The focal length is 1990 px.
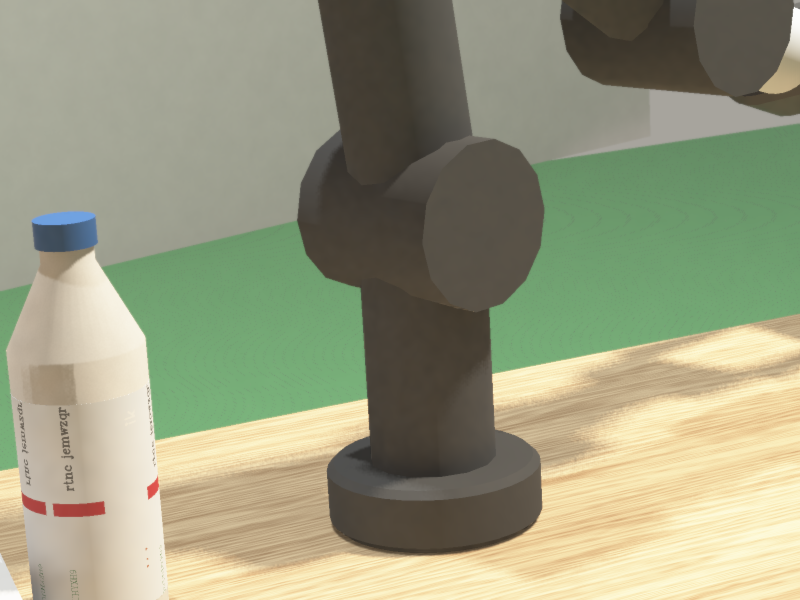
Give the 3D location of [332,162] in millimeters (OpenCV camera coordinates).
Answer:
(-36, -73, 1061)

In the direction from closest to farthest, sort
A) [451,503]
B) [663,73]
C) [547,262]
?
[451,503], [663,73], [547,262]

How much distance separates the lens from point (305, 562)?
105.3 cm

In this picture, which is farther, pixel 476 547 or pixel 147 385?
pixel 476 547

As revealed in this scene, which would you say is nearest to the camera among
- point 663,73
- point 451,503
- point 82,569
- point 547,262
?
point 82,569

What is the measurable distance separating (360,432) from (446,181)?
295 mm

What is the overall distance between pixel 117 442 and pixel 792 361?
57.7 cm

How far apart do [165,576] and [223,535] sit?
0.113 metres

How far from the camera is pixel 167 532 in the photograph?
1.107 meters

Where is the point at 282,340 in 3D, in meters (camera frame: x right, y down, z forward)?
(-0.263, 0.091, 4.465)

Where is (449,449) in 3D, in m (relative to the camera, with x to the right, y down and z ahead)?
(0.026, 0.080, 1.065)

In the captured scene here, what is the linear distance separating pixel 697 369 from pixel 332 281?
3643mm

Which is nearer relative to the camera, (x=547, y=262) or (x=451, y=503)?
(x=451, y=503)

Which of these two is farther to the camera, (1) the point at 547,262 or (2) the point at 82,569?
(1) the point at 547,262

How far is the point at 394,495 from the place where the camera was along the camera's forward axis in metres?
1.050

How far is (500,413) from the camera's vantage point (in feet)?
4.208

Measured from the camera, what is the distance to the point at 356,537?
107.0 centimetres

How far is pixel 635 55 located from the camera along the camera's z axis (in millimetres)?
1115

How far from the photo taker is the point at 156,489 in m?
0.974

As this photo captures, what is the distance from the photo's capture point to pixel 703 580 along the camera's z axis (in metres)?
1.000

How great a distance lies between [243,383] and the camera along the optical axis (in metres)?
4.155

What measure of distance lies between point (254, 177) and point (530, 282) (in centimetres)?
106.7

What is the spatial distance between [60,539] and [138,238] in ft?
14.529
